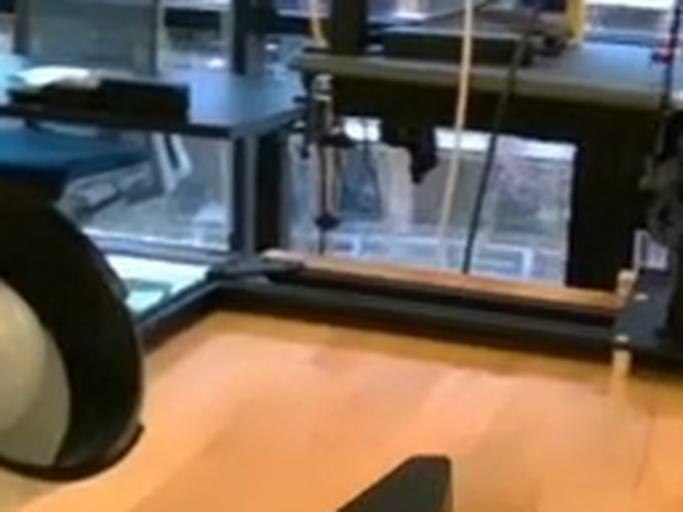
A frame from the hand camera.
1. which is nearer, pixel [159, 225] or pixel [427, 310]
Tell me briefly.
It looks like pixel [427, 310] is nearer.
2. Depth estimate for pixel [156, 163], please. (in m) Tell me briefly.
It's about 3.15 m away.
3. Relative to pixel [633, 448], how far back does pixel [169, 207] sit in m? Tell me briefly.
2.90 m, approximately.
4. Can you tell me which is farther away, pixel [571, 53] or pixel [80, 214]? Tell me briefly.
It would be pixel [80, 214].
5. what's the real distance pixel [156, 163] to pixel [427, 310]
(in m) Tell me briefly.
2.41 m
